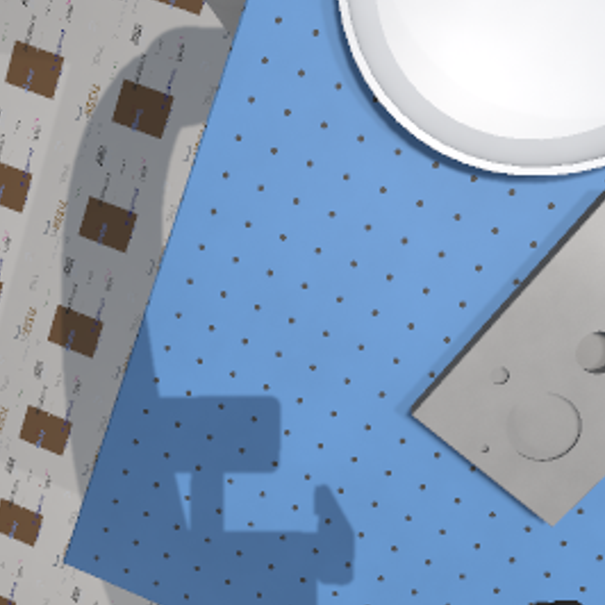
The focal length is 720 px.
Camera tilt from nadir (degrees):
8 deg
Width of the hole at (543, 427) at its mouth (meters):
0.040 m
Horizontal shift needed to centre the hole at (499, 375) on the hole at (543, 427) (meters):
0.038 m
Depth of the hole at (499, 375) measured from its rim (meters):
0.004 m
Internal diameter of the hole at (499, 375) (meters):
0.010 m
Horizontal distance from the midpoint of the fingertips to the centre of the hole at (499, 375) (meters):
0.094 m
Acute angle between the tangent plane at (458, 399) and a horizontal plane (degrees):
0 deg
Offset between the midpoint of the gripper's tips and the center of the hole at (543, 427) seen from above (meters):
0.128 m
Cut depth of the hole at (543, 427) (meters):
0.003 m
